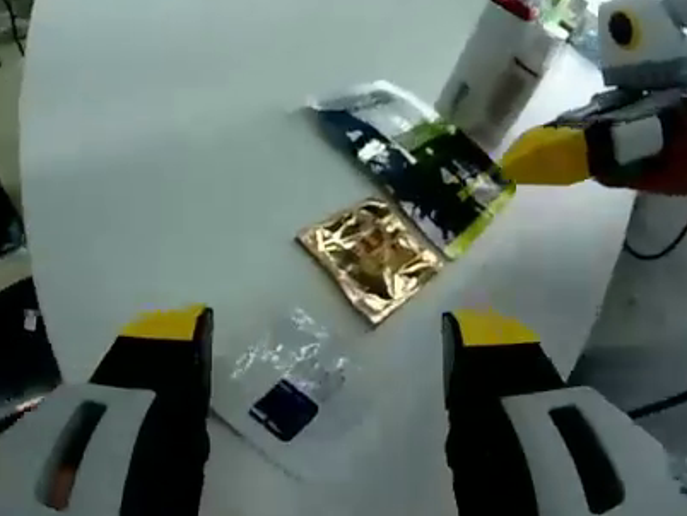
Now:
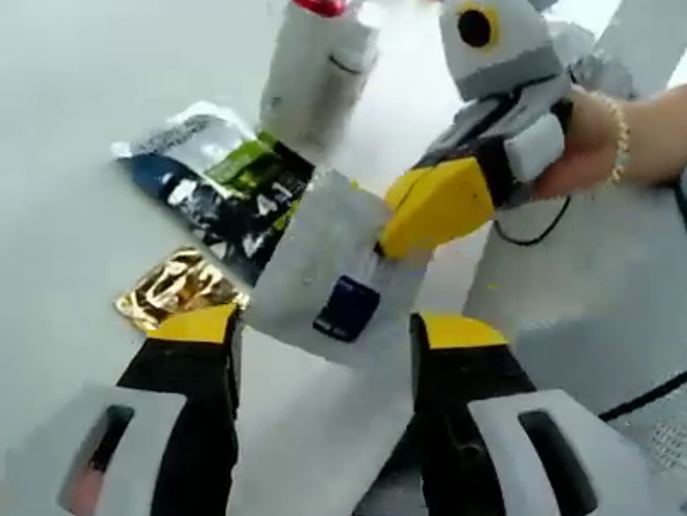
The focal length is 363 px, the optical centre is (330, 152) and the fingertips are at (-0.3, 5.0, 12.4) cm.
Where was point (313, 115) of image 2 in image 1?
[490, 110]
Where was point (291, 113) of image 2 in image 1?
[472, 104]
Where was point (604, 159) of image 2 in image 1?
out of view
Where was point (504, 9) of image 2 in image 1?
[647, 18]
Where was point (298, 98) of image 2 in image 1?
[481, 90]
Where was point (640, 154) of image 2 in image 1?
out of view
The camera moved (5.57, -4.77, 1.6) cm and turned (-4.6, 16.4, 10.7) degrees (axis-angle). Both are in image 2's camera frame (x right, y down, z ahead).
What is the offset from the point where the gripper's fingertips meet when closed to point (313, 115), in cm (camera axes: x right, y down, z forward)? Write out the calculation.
Same point in image 1: (490, 110)
Lens distortion: too large to triangulate
Depth ≈ 29.9 cm
Right of the camera = (x - centre x) * depth / focal length = (313 - 330) * 29.9 / 363 = -1.4 cm
Down from the camera = (y - centre y) * depth / focal length = (115 - 152) * 29.9 / 363 = -3.0 cm
From the fingertips = (right, down, depth) - fingertips = (-1.4, -3.0, 29.9) - (-0.3, 5.0, 12.4) = (-1.1, -8.0, 17.5) cm
If I closed now, would that point be between the fingertips? no
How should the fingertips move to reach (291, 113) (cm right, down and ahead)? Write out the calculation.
Same point in image 1: (472, 104)
Lens distortion: too large to triangulate
Depth ≈ 29.6 cm
Right of the camera = (x - centre x) * depth / focal length = (291 - 330) * 29.6 / 363 = -3.2 cm
Down from the camera = (y - centre y) * depth / focal length = (113 - 152) * 29.6 / 363 = -3.2 cm
From the fingertips = (right, down, depth) - fingertips = (-3.2, -3.2, 29.6) - (-0.3, 5.0, 12.4) = (-2.9, -8.2, 17.2) cm
If I closed now, would that point be between the fingertips? no
